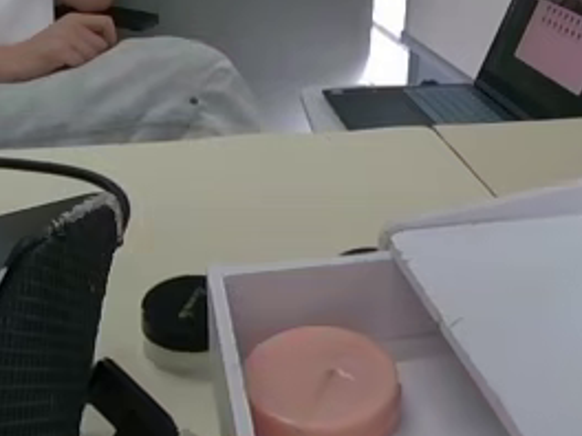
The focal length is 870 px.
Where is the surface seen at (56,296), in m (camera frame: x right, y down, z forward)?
(-0.022, 0.007, 0.083)

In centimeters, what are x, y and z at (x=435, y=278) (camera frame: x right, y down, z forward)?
(5.1, 2.1, 30.8)

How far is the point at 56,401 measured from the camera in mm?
85

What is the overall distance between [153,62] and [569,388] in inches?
37.43

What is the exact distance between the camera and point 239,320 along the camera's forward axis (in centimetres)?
32.2

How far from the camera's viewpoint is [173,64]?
1.141m

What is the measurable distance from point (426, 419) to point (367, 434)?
3.1 centimetres

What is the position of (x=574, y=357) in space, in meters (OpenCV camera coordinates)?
(0.087, 0.043, 0.268)

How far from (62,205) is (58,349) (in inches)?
0.56

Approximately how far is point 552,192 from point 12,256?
0.973ft

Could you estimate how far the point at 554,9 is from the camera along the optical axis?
119.7 cm

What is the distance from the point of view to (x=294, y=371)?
30.6cm

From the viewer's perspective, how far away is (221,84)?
1168 millimetres

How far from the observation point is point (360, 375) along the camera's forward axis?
305 millimetres

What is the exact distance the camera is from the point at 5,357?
0.073m

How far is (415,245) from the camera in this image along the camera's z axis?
32.6 cm

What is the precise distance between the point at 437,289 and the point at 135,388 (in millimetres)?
133
